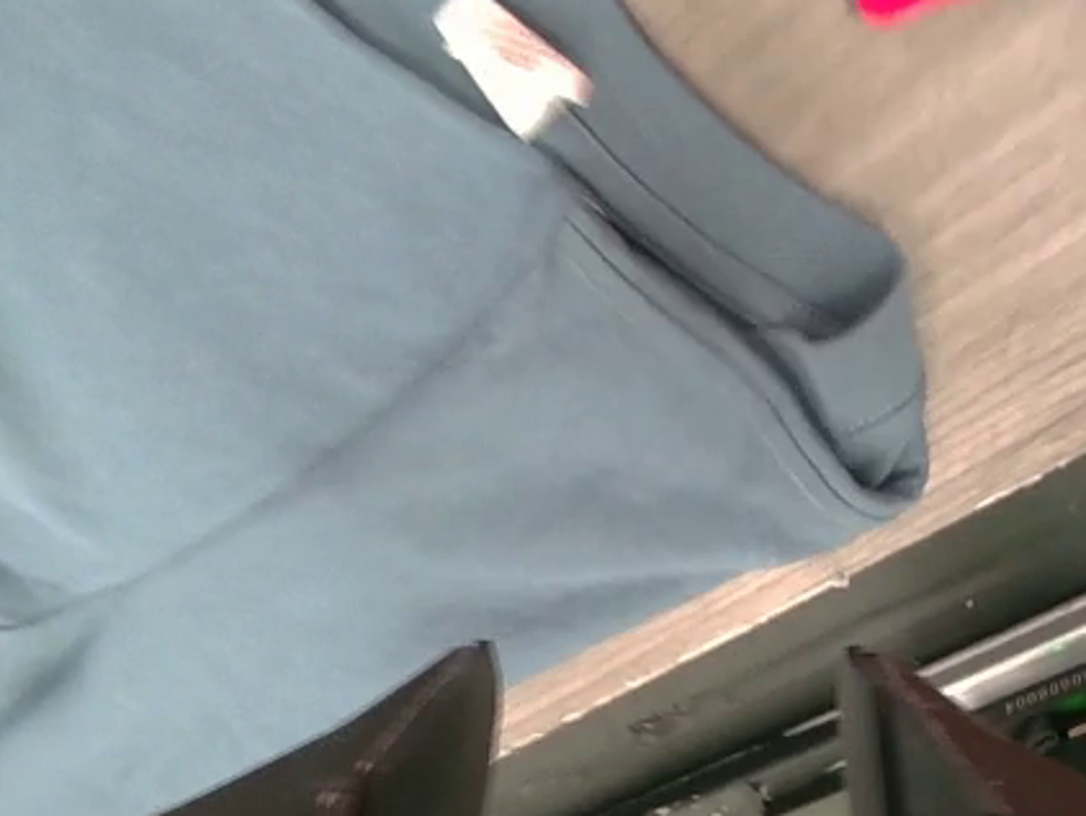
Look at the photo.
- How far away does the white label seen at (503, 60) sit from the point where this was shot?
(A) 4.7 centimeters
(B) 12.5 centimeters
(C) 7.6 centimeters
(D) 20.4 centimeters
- (D)
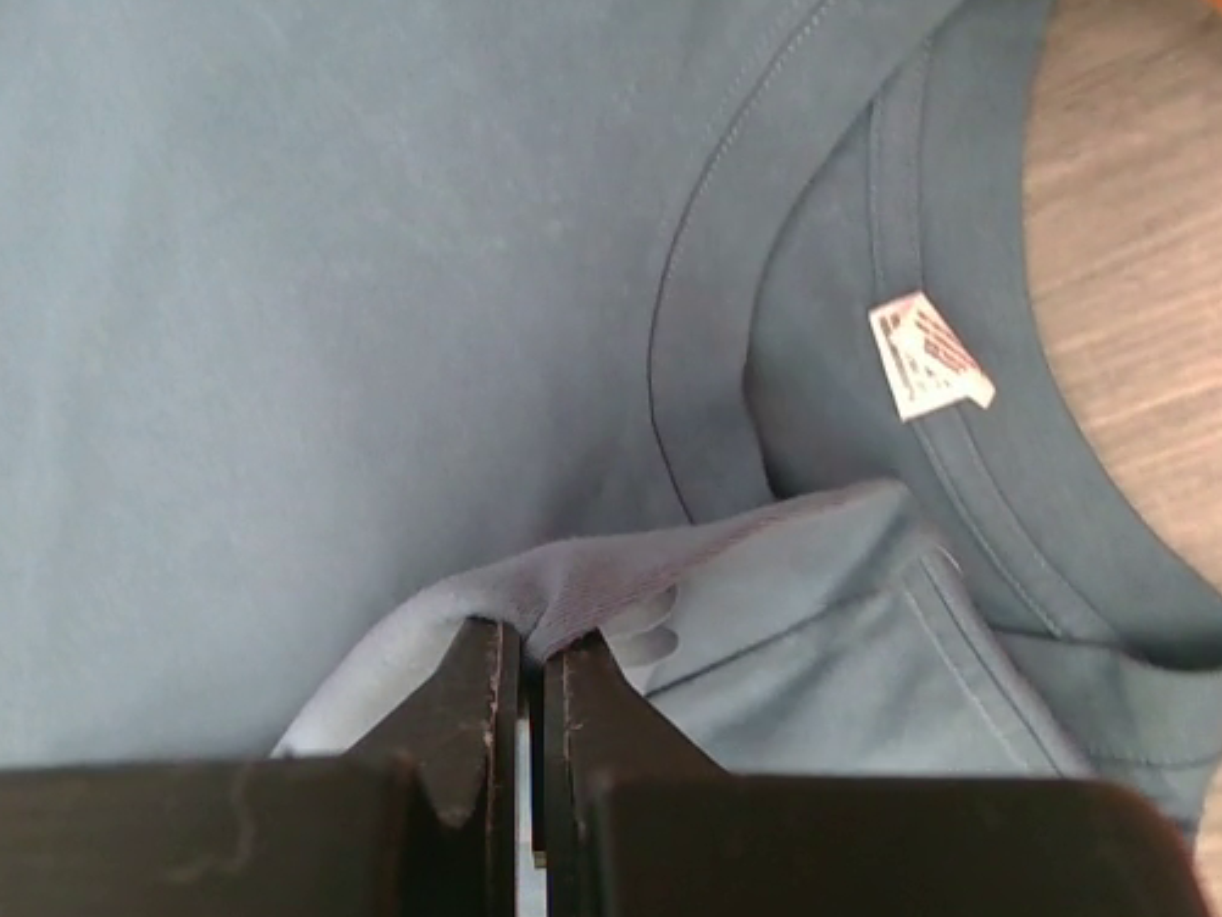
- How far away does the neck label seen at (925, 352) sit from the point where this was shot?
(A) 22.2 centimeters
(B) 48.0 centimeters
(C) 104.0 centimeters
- (A)
